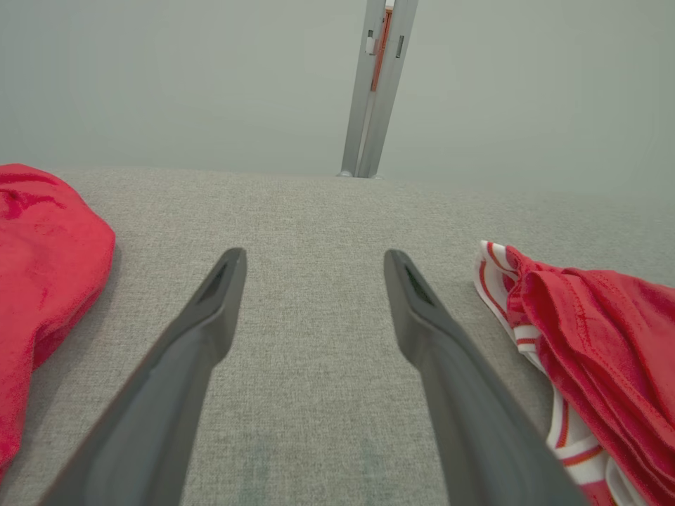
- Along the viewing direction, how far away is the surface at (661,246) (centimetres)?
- 37.4 cm
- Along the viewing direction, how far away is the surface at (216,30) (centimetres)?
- 53.6 cm
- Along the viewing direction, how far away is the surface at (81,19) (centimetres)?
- 48.6 cm
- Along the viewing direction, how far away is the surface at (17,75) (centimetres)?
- 51.2 cm
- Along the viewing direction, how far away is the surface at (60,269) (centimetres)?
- 18.4 cm
